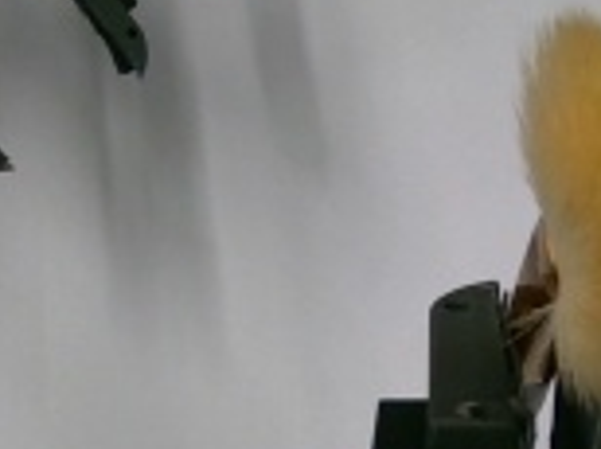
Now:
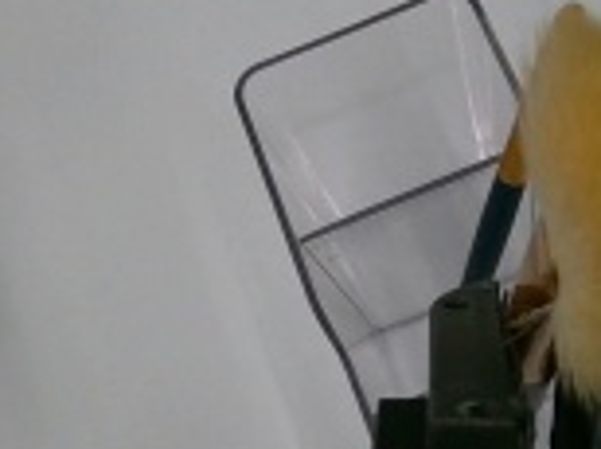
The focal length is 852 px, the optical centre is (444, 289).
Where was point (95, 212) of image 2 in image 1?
[464, 78]
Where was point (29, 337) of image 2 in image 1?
[392, 172]
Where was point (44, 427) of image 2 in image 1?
[399, 249]
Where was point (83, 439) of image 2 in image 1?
[435, 264]
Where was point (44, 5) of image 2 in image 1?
out of view
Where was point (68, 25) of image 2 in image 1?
out of view
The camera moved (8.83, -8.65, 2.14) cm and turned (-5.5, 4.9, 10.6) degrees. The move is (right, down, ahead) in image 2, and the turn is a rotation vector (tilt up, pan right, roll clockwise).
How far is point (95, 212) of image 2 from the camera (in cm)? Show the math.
Match in image 1: (464, 78)
Lens distortion: small
With the camera's turn undone = (464, 78) rotated by (5.5, -4.9, -10.6) degrees = (343, -5)
Shift in x = 343 - 95 = 248 px
Pixels from centre = 343 - 444 = -101 px
Depth = (focal length * move right - pixels from centre * move ahead) / shift = (852 * 8.83 - (-101) * 2.14) / 248 = (7523.16 - (-216.14)) / 248 = 7739.3 / 248 = 31.2 cm
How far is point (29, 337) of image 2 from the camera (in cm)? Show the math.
Match in image 1: (392, 172)
Lens distortion: small
With the camera's turn undone = (392, 172) rotated by (5.5, -4.9, -10.6) degrees = (288, 105)
Shift in x = 288 - 29 = 259 px
Pixels from centre = 288 - 444 = -156 px
Depth = (focal length * move right - pixels from centre * move ahead) / shift = (852 * 8.83 - (-156) * 2.14) / 259 = (7523.16 - (-333.84)) / 259 = 7857 / 259 = 30.3 cm
